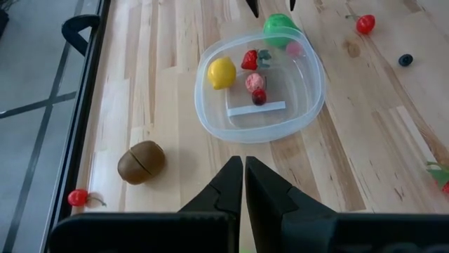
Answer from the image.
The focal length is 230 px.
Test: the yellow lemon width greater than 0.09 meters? nope
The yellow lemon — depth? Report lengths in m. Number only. 0.342
